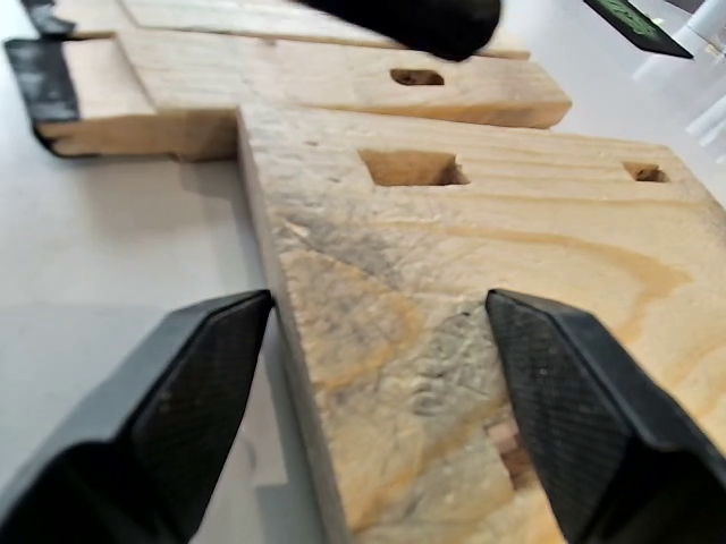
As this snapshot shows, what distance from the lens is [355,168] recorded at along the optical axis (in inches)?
4.61

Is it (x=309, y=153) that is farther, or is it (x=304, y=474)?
(x=309, y=153)

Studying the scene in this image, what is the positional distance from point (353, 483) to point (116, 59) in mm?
157

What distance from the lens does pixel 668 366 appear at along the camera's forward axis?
108mm

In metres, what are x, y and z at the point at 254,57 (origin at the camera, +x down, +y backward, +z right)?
(-0.092, -0.138, -0.046)

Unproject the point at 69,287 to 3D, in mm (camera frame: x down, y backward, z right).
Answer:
(0, -98, -85)

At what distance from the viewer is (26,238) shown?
0.328 ft

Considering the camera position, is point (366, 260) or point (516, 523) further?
point (366, 260)

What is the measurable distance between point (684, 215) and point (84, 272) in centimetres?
23.2

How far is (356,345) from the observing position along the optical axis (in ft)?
0.280

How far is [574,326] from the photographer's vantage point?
66mm

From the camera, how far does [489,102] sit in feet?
0.558

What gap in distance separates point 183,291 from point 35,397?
1.65 inches

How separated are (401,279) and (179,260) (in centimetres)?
7.1

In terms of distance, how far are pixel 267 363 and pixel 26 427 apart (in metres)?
0.057

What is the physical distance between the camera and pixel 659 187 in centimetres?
16.1

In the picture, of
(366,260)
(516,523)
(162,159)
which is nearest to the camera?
(516,523)

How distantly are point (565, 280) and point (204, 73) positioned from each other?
0.146m

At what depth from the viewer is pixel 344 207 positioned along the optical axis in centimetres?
10.6

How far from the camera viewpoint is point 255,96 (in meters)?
0.126

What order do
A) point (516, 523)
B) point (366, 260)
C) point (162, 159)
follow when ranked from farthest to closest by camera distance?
1. point (162, 159)
2. point (366, 260)
3. point (516, 523)

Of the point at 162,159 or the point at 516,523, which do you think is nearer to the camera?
the point at 516,523

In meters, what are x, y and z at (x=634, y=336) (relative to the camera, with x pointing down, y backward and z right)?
(0.015, -0.110, 0.084)
